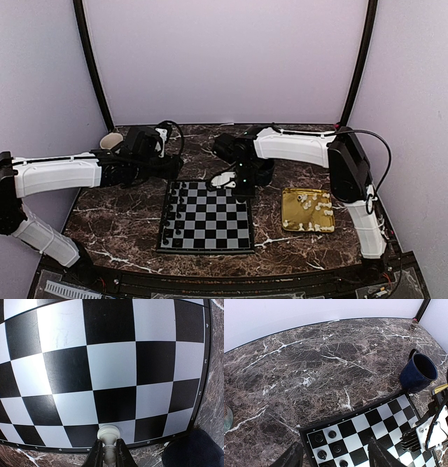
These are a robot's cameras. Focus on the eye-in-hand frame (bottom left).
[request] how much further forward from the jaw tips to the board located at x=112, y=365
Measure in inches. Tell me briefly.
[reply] 0.6 inches ahead.
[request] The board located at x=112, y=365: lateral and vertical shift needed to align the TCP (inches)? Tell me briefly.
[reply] About 0.1 inches right and 2.5 inches up.
